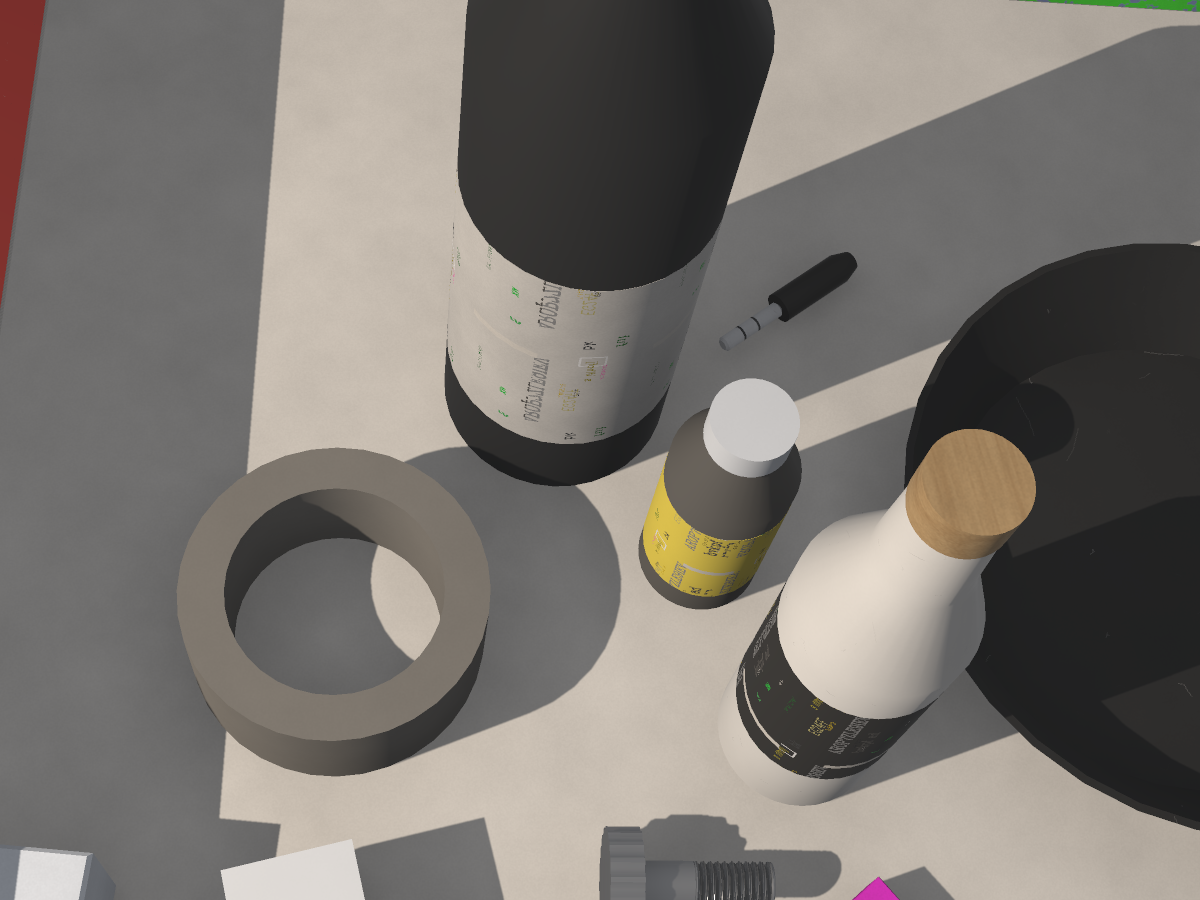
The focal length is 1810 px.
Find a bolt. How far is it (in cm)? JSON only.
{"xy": [675, 876], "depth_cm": 62.1}
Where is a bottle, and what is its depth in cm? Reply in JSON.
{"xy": [722, 495], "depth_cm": 60.6}
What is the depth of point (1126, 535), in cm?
71.8
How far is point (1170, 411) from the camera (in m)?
0.743
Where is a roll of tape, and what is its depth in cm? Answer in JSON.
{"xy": [293, 520], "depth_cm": 65.9}
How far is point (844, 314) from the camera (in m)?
0.751
